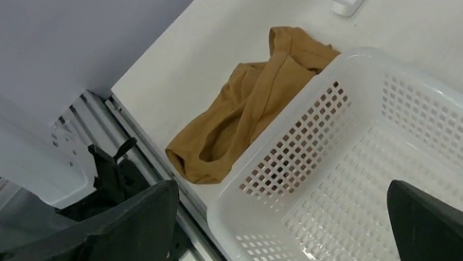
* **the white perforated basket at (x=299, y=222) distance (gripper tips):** 32.5 cm
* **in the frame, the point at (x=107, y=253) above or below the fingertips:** below
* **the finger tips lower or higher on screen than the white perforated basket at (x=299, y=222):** higher
